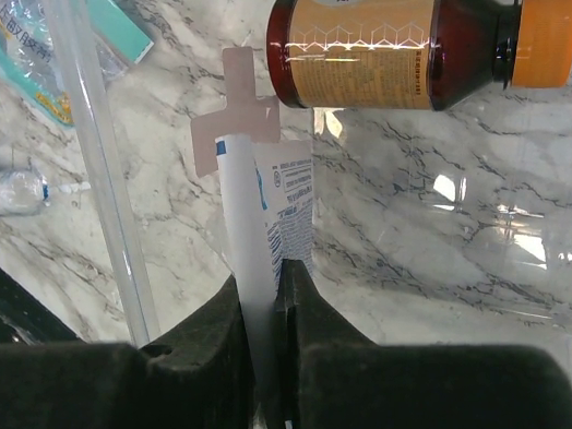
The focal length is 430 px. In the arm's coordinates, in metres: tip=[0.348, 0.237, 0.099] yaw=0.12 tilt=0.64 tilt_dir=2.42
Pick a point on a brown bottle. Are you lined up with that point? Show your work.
Brown bottle: at (416, 45)
Going straight down, the gripper lands at: (346, 187)
Gap right in the picture: about 0.035 m
Gap up in the picture: about 0.070 m
Picture right, in the arm's axes = (cos(yaw), sin(yaw)) = (cos(0.12), sin(0.12)) = (0.993, 0.120)
Picture up, in the arm's axes = (-sin(yaw), cos(yaw)) = (-0.120, 0.993)
Move = gap right * picture right + gap up * picture up = 0.035 * (0.993, 0.120) + 0.070 * (-0.120, 0.993) = (0.026, 0.074) m
Target = tip + move = (0.348, 0.237) + (0.026, 0.074) = (0.374, 0.311) m
Distance to move = sqrt(0.026^2 + 0.074^2) = 0.078 m
Lined up (within 0.02 m)? 0.078 >= 0.02, so no
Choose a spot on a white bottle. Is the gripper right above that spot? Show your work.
White bottle: at (13, 192)
Going straight down, the gripper lands at: (346, 187)
Gap right in the picture: about -0.236 m
Gap up in the picture: about -0.034 m
Picture right, in the arm's axes = (cos(yaw), sin(yaw)) = (cos(0.12), sin(0.12)) = (0.993, 0.120)
Picture up, in the arm's axes = (-sin(yaw), cos(yaw)) = (-0.120, 0.993)
Move = gap right * picture right + gap up * picture up = -0.236 * (0.993, 0.120) + (-0.034) * (-0.120, 0.993) = (-0.230, -0.062) m
Target = tip + move = (0.348, 0.237) + (-0.230, -0.062) = (0.118, 0.175) m
Distance to move = sqrt((-0.230)^2 + (-0.062)^2) = 0.238 m
Lined up (within 0.02 m)? 0.238 >= 0.02, so no
